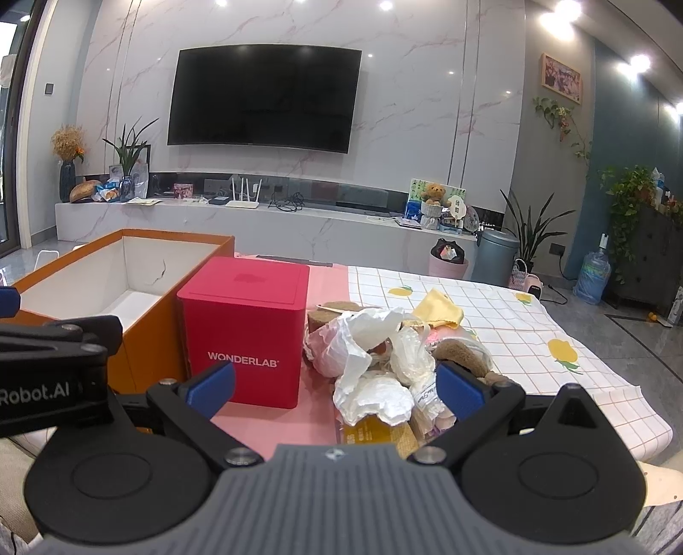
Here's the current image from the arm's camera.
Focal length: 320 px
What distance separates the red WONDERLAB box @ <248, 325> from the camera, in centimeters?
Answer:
The depth is 26.8 centimeters.
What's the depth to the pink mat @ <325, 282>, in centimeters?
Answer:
62.5 centimeters from the camera.
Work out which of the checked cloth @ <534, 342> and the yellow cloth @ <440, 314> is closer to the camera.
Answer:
Going with the yellow cloth.
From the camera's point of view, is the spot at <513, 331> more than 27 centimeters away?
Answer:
Yes
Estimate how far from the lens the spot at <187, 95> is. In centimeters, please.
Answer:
Estimated at 160.8 centimeters.
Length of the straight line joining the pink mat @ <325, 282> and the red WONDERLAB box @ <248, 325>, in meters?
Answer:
They're about 0.363 meters apart.
